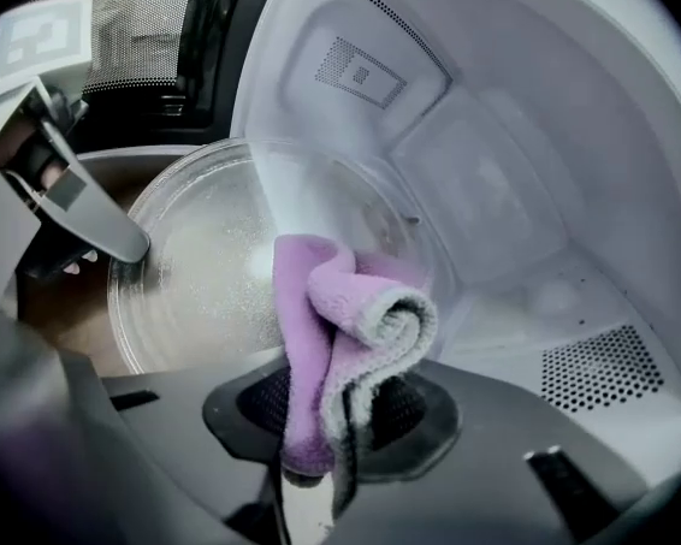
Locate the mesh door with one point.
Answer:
(135,24)

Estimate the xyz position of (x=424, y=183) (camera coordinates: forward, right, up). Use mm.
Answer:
(280, 147, 154)

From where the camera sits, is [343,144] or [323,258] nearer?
[323,258]

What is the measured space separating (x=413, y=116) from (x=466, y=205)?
167 millimetres

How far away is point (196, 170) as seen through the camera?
12.0cm

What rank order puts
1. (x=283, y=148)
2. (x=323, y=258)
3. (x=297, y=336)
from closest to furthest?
(x=297, y=336) → (x=323, y=258) → (x=283, y=148)

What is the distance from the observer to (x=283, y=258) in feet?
0.36

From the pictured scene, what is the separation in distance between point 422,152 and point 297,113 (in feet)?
0.71

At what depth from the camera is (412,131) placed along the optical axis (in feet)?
0.81

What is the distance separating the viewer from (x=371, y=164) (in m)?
0.26

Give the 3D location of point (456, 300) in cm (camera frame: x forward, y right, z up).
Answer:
(23.4, 16.4, -4.1)

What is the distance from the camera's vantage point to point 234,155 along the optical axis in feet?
0.45

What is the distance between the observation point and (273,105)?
135 millimetres

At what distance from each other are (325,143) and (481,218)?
25.4cm

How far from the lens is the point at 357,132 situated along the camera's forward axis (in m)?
0.23

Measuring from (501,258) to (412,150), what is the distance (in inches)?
9.04

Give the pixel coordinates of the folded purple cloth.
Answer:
[338, 338]

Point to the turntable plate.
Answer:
[205,270]

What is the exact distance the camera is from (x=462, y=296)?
9.41 inches

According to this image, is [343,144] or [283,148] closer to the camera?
[283,148]
